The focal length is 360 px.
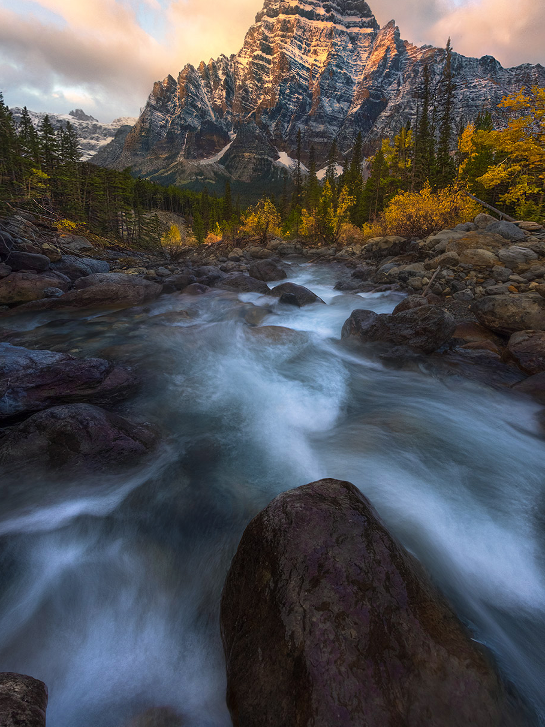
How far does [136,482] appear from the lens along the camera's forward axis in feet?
16.7

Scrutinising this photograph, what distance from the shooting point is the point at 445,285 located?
40.8 feet

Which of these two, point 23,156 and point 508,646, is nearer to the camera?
point 508,646

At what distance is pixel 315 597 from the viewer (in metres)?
2.70

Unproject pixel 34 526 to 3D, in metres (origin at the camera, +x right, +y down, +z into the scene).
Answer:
(-2.63, 1.71, 4.39)

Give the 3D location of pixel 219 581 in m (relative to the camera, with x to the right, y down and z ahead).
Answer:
(-0.52, 2.10, 4.04)

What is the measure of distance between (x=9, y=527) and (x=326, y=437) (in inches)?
171

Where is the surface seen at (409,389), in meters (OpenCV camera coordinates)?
(2.90, 0.43, 7.79)

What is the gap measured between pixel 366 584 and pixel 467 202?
83.6 feet

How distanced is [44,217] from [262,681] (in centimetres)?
653

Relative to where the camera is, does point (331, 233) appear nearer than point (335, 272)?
No

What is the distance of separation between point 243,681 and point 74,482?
10.3 ft

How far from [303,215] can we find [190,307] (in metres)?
44.1

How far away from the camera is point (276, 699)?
2.57m

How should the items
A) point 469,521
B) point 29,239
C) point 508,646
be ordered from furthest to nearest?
point 29,239 > point 469,521 > point 508,646

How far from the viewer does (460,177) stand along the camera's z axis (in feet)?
92.6

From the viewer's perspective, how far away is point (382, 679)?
2453 millimetres

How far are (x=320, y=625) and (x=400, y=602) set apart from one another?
0.60 metres

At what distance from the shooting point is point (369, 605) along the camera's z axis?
2.68m

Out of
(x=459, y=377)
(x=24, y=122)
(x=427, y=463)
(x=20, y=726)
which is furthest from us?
(x=24, y=122)

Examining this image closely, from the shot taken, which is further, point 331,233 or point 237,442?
point 331,233

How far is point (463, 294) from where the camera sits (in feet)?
36.7

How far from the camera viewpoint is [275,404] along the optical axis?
7.38 metres
